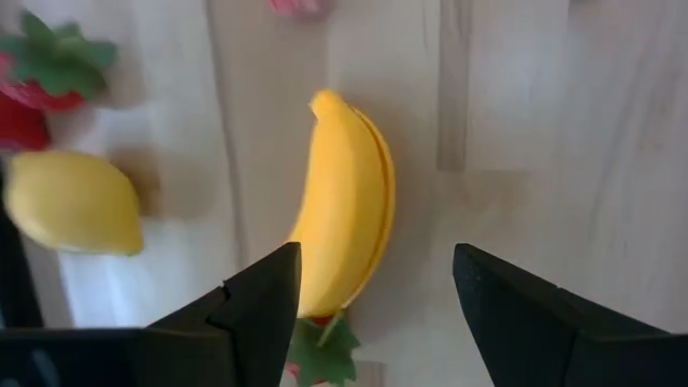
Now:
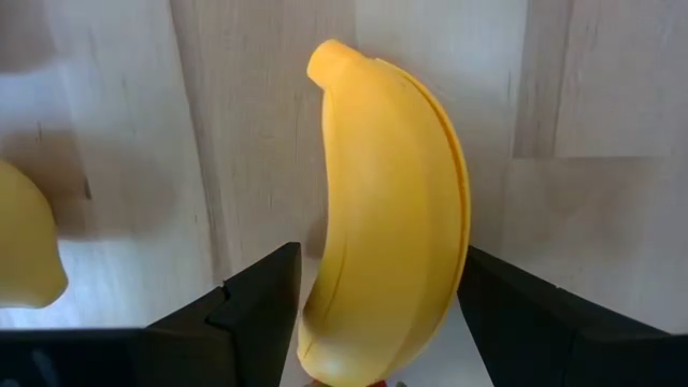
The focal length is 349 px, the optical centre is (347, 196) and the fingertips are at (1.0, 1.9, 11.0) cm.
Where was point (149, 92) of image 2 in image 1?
[200, 124]
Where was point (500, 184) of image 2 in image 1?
[430, 187]
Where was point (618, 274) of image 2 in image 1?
[518, 255]
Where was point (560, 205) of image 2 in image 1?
[471, 204]
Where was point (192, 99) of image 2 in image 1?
[227, 129]
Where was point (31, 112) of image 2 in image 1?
[128, 134]
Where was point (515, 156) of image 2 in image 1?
[439, 168]
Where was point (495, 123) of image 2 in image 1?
[423, 145]
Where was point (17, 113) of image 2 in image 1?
[121, 135]
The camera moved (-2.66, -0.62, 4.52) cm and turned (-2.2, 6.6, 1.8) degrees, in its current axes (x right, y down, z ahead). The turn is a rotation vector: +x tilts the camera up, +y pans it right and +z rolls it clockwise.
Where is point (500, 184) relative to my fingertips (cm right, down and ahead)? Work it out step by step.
Same point in image 1: (430, 187)
Lens distortion: small
Without the rotation = (430, 187) rotated by (2.2, -6.6, -1.8) degrees = (388, 172)
Shift in x = 388 - 500 = -112 px
Pixels from centre = 388 - 347 = 41 px
Depth = (focal length × move right - pixels from centre × move ahead) / shift = (349 × (-2.66) - 41 × 4.52) / (-112) = (-928.34 - 185.32) / (-112) = -1113.66 / (-112) = 9.9 cm
Right of the camera = (x - centre x) × depth / focal length = (500 - 347) × 9.9 / 349 = 4.3 cm
Down from the camera = (y - centre y) × depth / focal length = (184 - 196) × 9.9 / 349 = -0.3 cm
Offset = (right, down, depth) - fingertips = (4.3, -0.3, 9.9) - (1.0, 1.9, 11.0) = (3.3, -2.2, -1.1) cm
Between the fingers? no
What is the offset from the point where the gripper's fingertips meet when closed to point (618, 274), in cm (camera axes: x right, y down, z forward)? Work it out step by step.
Same point in image 1: (518, 255)
Lens distortion: small
Without the rotation = (518, 255) rotated by (2.2, -6.6, -1.8) degrees = (471, 234)
Shift in x = 471 - 618 = -147 px
Pixels from centre = 471 - 347 = 124 px
Depth = (focal length × move right - pixels from centre × move ahead) / shift = (349 × (-2.66) - 124 × 4.52) / (-147) = (-928.34 - 560.48) / (-147) = -1488.82 / (-147) = 10.1 cm
Right of the camera ≈ 8.0 cm
Down from the camera ≈ 2.3 cm
Offset = (right, down, depth) - fingertips = (8.0, 2.3, 10.1) - (1.0, 1.9, 11.0) = (7.0, 0.4, -0.9) cm
Between the fingers? no
